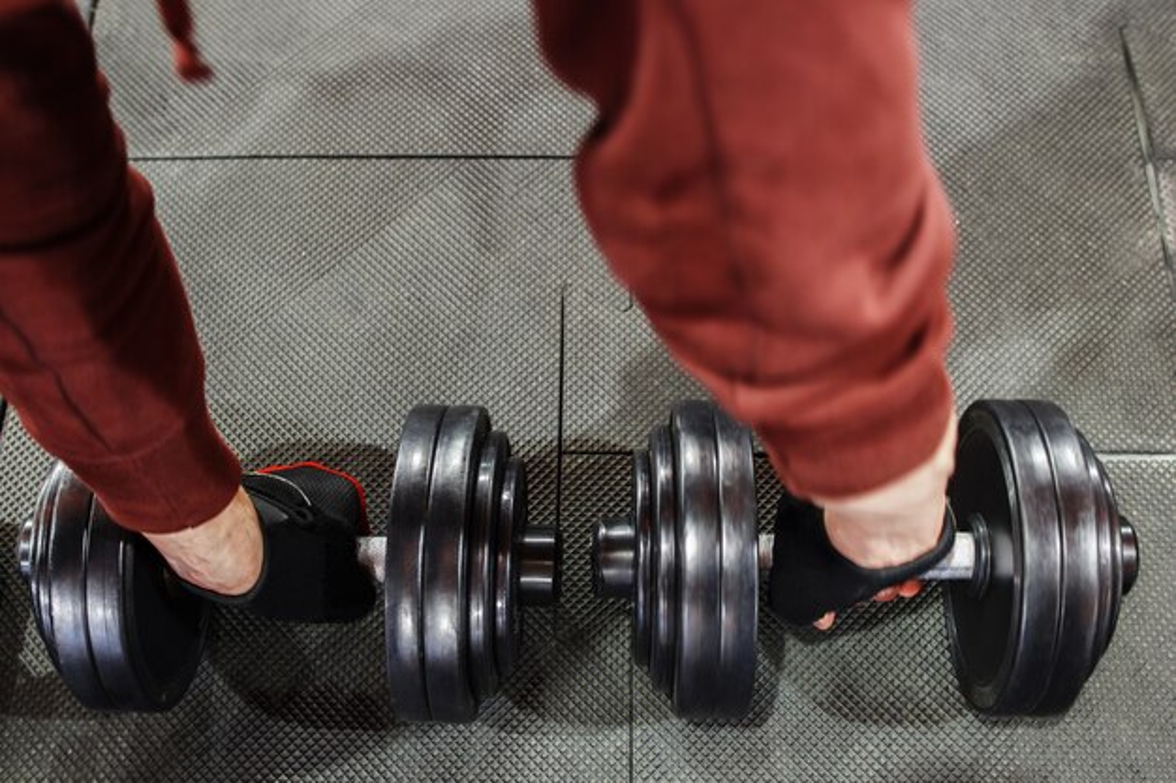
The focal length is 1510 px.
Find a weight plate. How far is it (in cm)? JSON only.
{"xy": [410, 564], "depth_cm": 105.1}
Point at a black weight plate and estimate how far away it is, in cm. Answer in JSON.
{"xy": [697, 560], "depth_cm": 102.5}
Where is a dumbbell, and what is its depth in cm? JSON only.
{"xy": [416, 564], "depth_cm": 105.0}
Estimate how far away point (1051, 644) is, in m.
1.064
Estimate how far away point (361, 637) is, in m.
1.272
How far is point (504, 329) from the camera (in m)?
1.384
